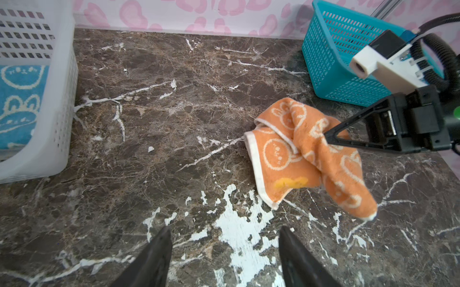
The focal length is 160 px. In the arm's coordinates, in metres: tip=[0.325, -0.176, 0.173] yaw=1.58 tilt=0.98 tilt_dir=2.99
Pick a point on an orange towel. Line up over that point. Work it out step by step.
Orange towel: pixel (298, 159)
Where the gripper would land: (196, 236)
Offset right in the image ~ 0.149 m
Offset up in the image ~ 0.099 m
Image right, in the arm's axes = (cos(yaw), sin(yaw)) = (cos(1.58), sin(1.58)) = (-0.009, 1.000)
Image up, in the arm's axes = (-sin(yaw), cos(yaw)) = (-1.000, -0.009)
Move = offset right * image right + offset up * image up = 0.149 * (-0.009, 1.000) + 0.099 * (-1.000, -0.009) = (-0.100, 0.148) m
New position = tip + move = (0.325, -0.176) + (-0.100, 0.148) = (0.225, -0.028) m
Length of the move = sqrt((-0.100)**2 + 0.148**2) = 0.179 m
Lined up before moving (within 0.02 m)? 0.179 >= 0.02, so no
